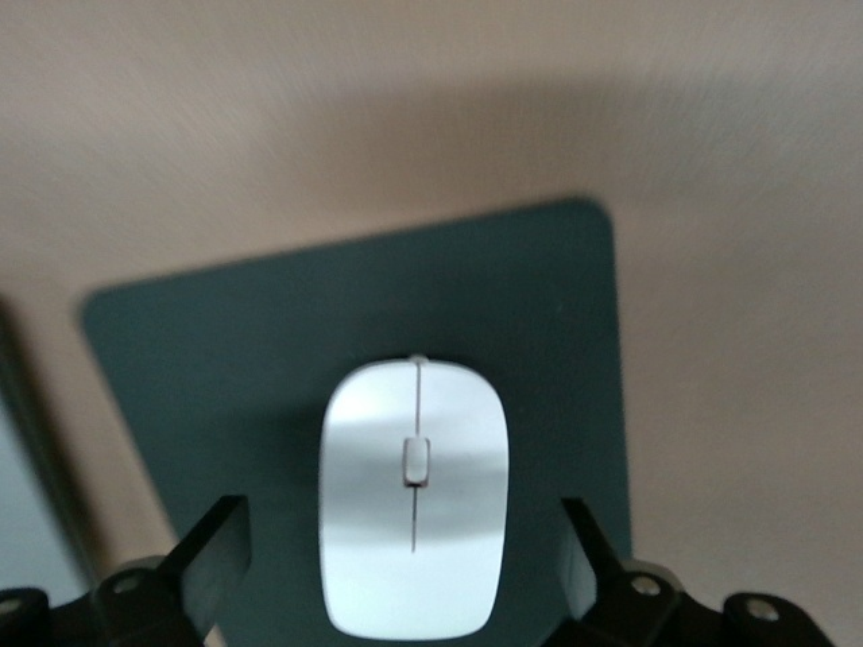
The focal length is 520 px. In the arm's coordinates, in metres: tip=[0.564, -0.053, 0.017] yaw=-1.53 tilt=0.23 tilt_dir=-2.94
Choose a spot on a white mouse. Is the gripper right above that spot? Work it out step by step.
White mouse: at (414, 448)
Spot straight below the gripper: (403, 523)
Error right in the image ≈ 0.005 m
Error up in the image ≈ 0.027 m
Image right, in the arm's axes = (cos(yaw), sin(yaw)) = (cos(-1.53), sin(-1.53)) = (0.041, -0.999)
Image up, in the arm's axes = (-sin(yaw), cos(yaw)) = (0.999, 0.041)
Move = error right × image right + error up × image up = 0.005 × (0.041, -0.999) + 0.027 × (0.999, 0.041) = (0.027, -0.004) m
New position = tip + move = (0.564, -0.053) + (0.027, -0.004) = (0.591, -0.057) m
Distance to move = √(0.027² + (-0.004)²) = 0.027 m
Lined up (within 0.02 m)? 0.027 ≥ 0.02, so no
